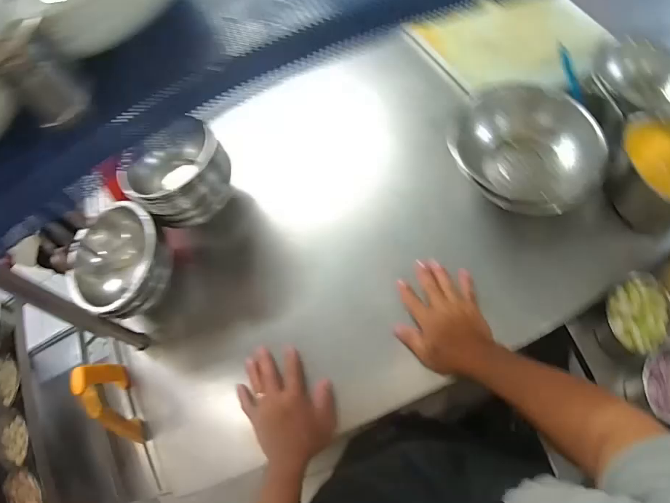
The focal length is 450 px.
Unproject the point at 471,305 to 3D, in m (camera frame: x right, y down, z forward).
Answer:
(0.188, 0.075, 0.593)

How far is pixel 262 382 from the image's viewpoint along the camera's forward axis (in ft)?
1.976

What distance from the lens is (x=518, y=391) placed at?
47.0 centimetres

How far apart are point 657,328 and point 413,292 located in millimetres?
396

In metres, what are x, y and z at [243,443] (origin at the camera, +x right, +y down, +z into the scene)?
(-0.144, 0.290, 0.627)

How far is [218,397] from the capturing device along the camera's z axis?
0.661m

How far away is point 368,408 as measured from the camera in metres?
0.591

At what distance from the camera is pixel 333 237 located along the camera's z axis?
2.420 ft

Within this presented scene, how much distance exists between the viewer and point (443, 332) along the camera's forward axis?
576 millimetres

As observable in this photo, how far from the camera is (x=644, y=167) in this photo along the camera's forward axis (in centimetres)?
56.0

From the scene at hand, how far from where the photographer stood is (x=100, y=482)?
46.33 inches

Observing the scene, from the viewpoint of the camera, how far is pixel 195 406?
0.656 meters

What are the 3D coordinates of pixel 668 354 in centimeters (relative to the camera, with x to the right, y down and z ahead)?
(53.2, 16.4, 55.3)
